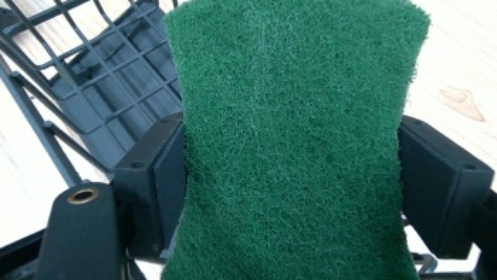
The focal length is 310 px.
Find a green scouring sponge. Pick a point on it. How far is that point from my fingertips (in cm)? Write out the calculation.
Where the fingertips would meet: at (286, 141), depth ≈ 11.2 cm
Green scouring sponge: at (294, 49), depth ≈ 7.9 cm
Forward = object depth − fingertip depth = 7.9 − 11.2 = -3.3 cm
Right of the fingertips ≈ -0.1 cm
Down from the fingertips ≈ -2.6 cm
Total distance = √(forward² + right² + down²) = √((-3.3)² + (-0.1)² + (-2.6)²) = 4.2 cm
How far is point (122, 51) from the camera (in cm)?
20.5
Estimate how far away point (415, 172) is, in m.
0.08
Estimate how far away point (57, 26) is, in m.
0.25
